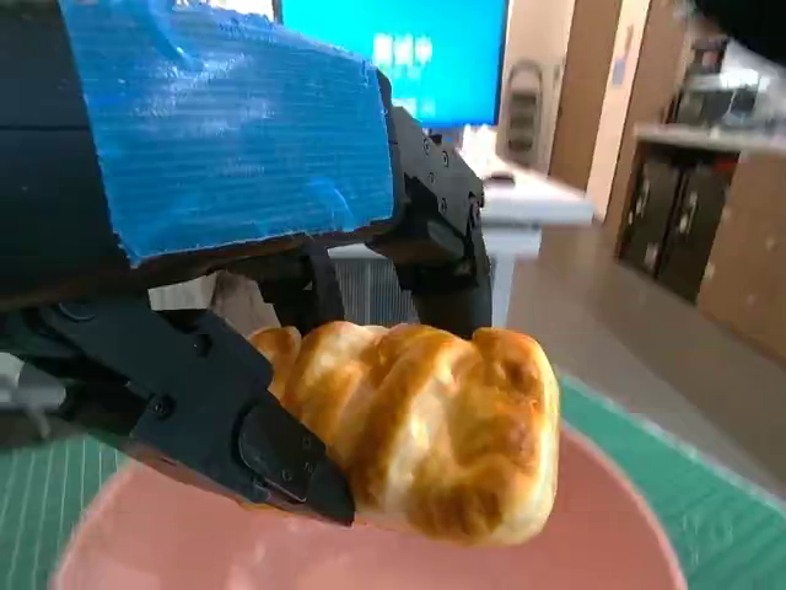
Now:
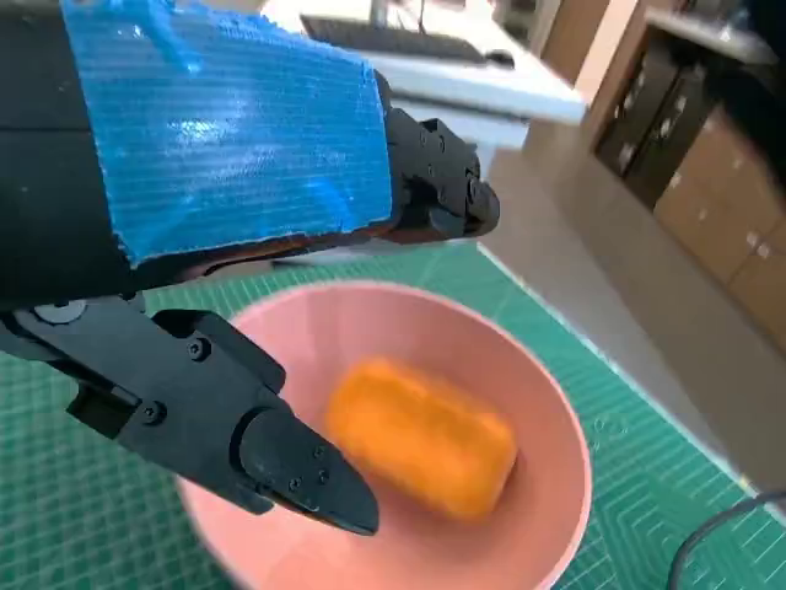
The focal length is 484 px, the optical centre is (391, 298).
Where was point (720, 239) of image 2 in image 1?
[778, 321]
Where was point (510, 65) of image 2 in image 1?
[511, 184]
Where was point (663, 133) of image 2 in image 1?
[683, 228]
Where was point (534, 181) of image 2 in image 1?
[564, 293]
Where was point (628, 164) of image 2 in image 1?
[656, 262]
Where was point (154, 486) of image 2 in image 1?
out of view
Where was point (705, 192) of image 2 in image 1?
[745, 277]
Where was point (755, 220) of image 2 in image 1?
out of view
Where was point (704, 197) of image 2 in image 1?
[745, 282]
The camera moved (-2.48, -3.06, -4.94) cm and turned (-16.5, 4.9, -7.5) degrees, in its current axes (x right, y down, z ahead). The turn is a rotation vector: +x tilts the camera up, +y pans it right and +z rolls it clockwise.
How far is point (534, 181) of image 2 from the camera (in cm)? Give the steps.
In image 1: (564, 293)
Lens distortion: small
Without the rotation = (564, 293) rotated by (16.5, -4.9, 7.5) degrees = (533, 172)
Shift in y = 172 - 181 = -9 px, too small to triangulate
Depth ≈ 290.5 cm
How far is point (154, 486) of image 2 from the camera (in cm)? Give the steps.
In image 1: out of view, so can't triangulate
Depth ≈ 28.0 cm
